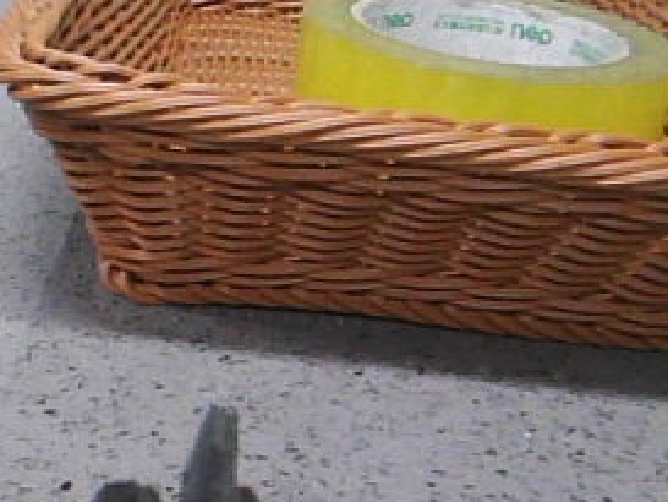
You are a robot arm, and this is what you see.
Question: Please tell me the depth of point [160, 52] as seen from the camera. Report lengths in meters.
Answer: about 0.472 meters

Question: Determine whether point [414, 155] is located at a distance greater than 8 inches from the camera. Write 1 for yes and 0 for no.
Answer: 1

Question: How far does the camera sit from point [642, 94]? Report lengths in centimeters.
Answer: about 33.6 centimeters

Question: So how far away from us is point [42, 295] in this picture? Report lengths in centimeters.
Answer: about 31.2 centimeters

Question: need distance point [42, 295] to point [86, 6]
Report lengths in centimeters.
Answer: about 10.5 centimeters

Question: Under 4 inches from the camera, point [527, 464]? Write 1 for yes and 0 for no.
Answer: 0

